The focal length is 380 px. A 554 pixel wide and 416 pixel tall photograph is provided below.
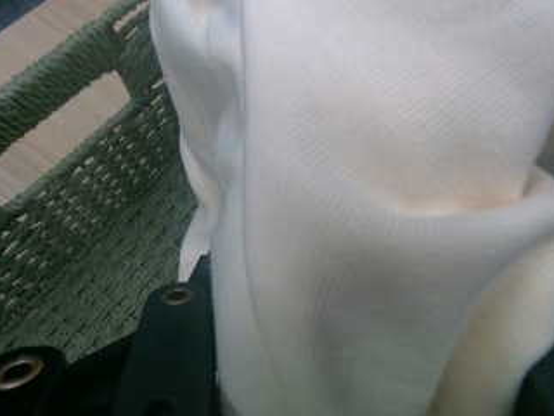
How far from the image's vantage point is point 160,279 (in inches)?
9.01

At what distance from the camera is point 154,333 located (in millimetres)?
66

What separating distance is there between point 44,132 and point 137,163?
10.2 centimetres

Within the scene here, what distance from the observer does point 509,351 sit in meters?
0.056

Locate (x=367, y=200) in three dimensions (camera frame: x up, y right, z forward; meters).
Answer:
(0.001, 0.013, 0.052)

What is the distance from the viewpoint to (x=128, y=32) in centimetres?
17.0

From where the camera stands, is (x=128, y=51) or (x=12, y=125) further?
(x=128, y=51)

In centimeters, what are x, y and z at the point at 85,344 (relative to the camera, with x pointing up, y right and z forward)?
(-7.7, -10.8, 21.6)

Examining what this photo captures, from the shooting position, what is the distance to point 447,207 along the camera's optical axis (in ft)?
0.169

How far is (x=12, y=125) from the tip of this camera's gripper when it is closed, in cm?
12.8

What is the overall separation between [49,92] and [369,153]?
151 mm

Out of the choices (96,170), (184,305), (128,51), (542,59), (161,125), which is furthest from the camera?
(161,125)

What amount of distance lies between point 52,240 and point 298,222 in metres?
0.202

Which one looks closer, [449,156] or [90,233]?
[449,156]

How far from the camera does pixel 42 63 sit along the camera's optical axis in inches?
5.82

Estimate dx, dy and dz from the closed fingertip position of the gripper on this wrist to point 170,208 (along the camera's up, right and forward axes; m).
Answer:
(0.006, -0.083, 0.136)

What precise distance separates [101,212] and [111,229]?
1.8cm

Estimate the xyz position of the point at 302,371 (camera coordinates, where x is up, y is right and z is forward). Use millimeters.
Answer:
(-26, 4, 60)

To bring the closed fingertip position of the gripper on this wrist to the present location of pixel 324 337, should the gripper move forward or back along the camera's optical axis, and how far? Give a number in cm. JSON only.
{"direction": "back", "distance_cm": 5.4}

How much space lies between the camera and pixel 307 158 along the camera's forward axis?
5.3 centimetres

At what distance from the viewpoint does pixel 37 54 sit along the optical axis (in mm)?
314

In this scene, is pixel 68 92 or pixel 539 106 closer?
pixel 539 106

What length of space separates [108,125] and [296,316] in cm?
17.4

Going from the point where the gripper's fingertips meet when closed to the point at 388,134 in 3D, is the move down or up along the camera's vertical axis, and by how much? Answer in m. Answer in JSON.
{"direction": "up", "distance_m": 0.016}

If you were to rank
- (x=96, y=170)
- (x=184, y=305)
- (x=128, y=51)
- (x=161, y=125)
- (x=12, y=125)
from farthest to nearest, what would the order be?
(x=161, y=125) > (x=96, y=170) > (x=128, y=51) > (x=12, y=125) > (x=184, y=305)

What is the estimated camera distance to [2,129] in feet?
0.485
